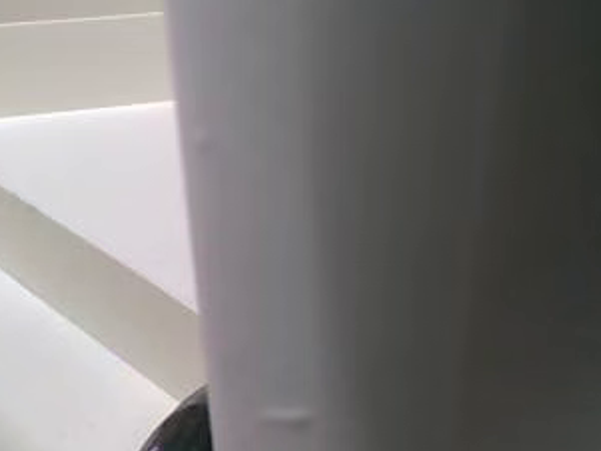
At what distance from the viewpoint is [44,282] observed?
19.0cm

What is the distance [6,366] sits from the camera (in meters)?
0.173

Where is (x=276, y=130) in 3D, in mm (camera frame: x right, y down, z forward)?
(-1, -6, 53)

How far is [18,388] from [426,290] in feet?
0.444

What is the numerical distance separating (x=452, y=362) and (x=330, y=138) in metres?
0.016

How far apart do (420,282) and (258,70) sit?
17 millimetres

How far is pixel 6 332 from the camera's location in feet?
0.601

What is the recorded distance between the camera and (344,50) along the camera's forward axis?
0.048m

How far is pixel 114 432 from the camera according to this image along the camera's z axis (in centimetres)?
15.2

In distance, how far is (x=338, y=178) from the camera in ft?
0.167

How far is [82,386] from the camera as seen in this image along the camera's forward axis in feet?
0.543

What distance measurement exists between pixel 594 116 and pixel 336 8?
16mm

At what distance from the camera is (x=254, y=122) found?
2.15 inches

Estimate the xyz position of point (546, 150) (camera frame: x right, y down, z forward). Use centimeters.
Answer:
(1.4, -0.4, 4.5)

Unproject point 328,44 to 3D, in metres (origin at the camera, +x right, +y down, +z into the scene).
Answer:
(0.002, -0.010, 0.049)

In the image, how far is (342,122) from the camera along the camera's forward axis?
50mm
